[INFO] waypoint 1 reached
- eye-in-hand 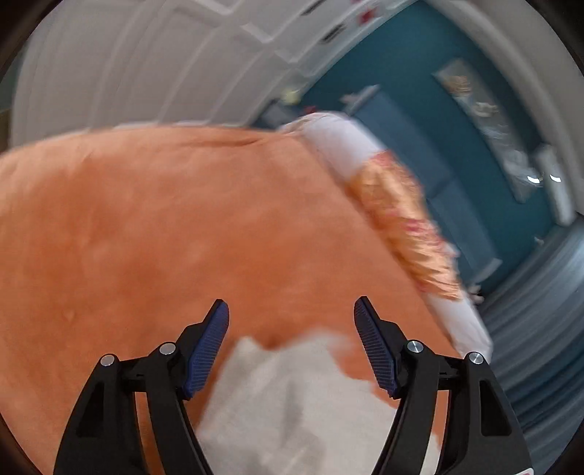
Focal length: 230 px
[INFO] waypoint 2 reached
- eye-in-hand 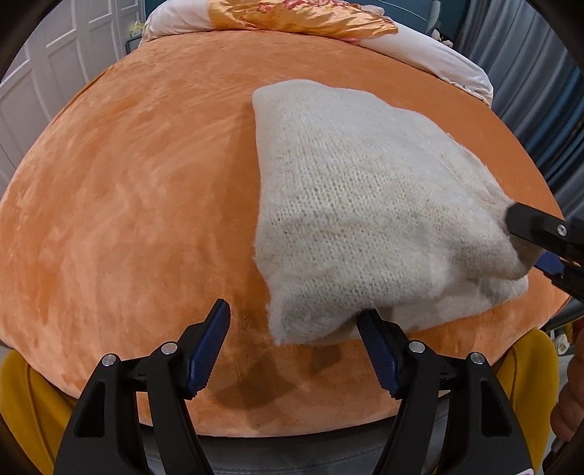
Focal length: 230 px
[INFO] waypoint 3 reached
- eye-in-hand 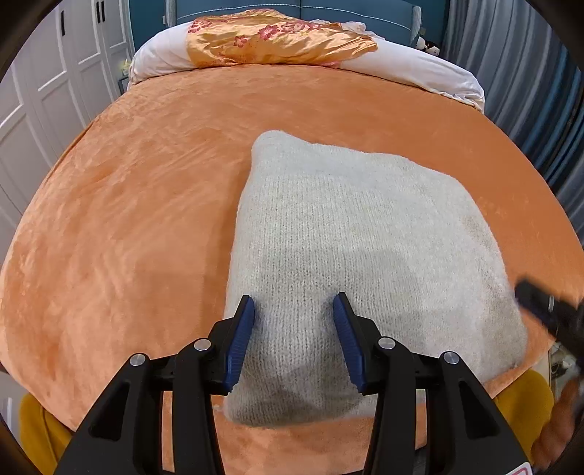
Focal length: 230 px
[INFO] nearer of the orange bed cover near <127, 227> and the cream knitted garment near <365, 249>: the cream knitted garment
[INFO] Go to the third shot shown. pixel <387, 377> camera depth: 58 mm
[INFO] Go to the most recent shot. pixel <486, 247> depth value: 153 mm
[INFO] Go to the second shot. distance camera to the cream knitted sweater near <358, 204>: 96 mm
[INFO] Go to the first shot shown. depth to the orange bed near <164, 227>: 220 mm
